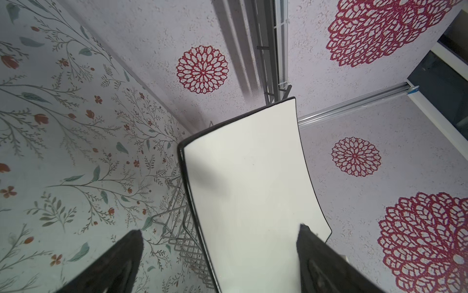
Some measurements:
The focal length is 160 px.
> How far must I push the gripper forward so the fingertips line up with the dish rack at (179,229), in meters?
0.242 m
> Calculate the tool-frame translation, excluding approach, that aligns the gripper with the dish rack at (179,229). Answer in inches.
left 4.2 in; down 11.8 in
